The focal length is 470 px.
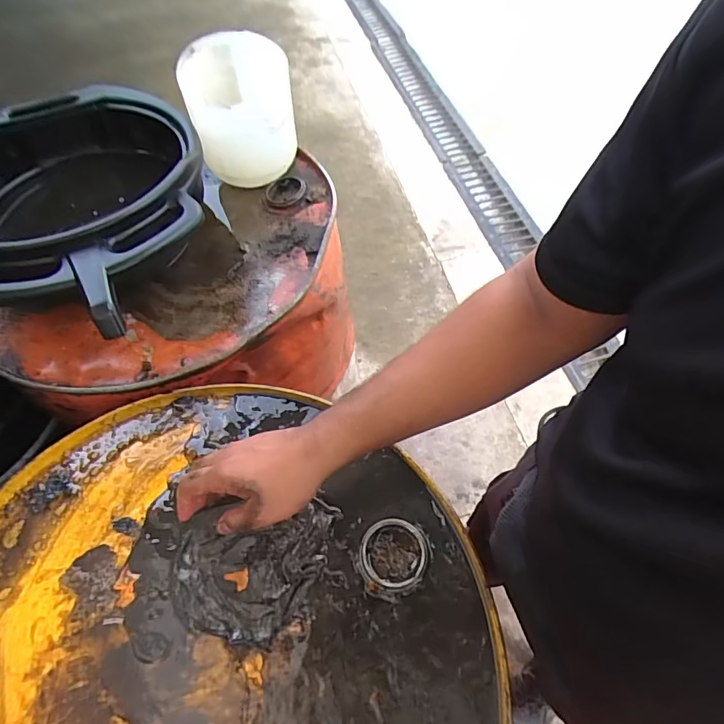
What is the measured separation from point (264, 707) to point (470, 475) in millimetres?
1063

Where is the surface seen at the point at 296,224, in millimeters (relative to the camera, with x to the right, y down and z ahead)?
(-100, -211, 728)

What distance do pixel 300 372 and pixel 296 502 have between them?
0.380 metres

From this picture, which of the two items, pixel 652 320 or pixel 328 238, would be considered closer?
pixel 652 320

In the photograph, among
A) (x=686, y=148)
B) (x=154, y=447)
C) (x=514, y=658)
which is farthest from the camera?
(x=514, y=658)

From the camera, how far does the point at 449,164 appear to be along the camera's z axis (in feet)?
7.390

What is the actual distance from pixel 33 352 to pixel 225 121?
0.421 metres

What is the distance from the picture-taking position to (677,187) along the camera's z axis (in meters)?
0.224

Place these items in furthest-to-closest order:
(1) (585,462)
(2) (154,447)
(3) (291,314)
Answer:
(3) (291,314)
(2) (154,447)
(1) (585,462)

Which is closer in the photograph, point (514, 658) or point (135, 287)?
point (135, 287)

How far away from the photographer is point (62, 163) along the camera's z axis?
2.699 ft

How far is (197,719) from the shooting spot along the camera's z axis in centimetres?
42.1

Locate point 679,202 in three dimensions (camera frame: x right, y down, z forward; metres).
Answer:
(0.151, -0.076, 0.224)

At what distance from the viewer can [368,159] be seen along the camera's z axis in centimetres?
230.3

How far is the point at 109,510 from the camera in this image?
525 millimetres

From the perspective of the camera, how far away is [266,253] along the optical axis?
2.332 feet

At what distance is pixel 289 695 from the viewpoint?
423 millimetres

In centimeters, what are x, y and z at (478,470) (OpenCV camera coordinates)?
(34.4, 32.3, 140.2)

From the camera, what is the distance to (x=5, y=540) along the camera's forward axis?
0.517 meters

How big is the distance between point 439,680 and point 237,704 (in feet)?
0.600

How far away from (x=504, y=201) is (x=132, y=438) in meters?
1.955

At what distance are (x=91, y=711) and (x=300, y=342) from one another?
48.8 centimetres
